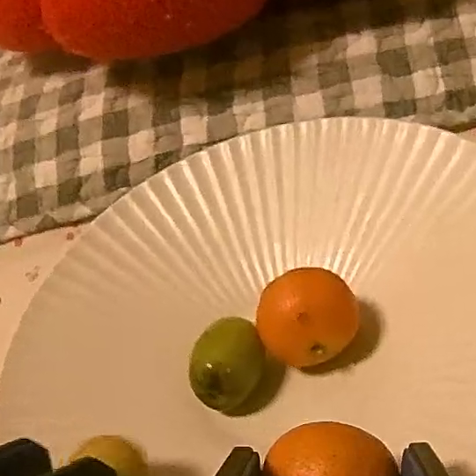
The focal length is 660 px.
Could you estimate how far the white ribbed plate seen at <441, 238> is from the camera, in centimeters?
24.2 centimeters

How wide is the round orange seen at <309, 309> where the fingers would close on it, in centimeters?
3.6 centimeters

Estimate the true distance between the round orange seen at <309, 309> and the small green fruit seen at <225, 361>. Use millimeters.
35 millimeters

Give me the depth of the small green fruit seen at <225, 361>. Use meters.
0.226 meters

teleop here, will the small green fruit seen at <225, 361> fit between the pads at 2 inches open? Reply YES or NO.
YES

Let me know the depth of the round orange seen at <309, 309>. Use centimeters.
22.2 centimeters

